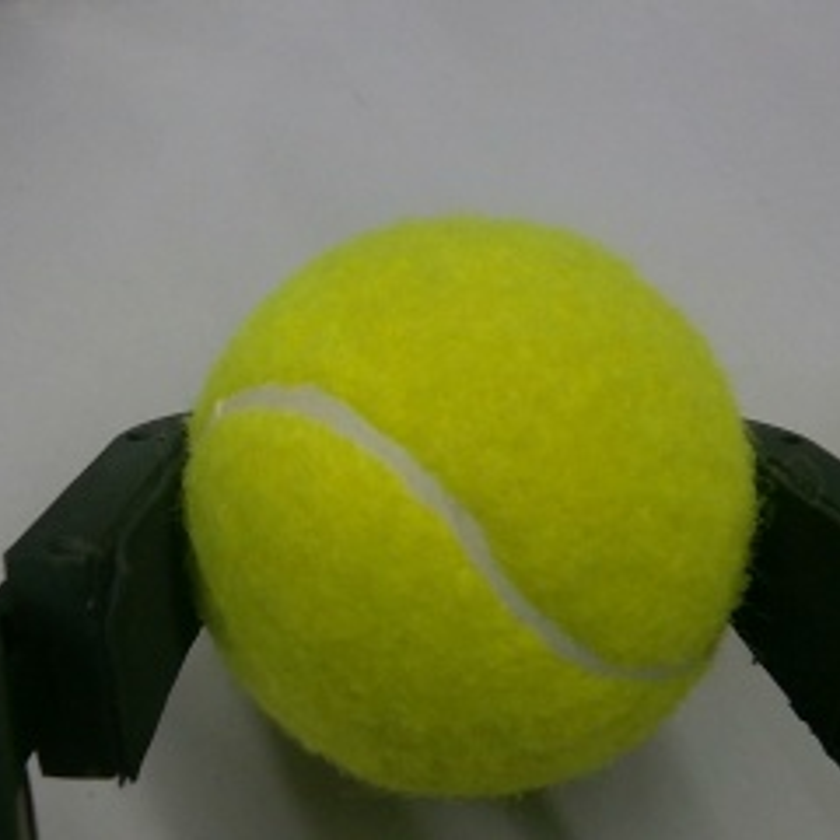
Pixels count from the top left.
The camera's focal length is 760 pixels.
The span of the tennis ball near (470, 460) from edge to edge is 2.2 inches.
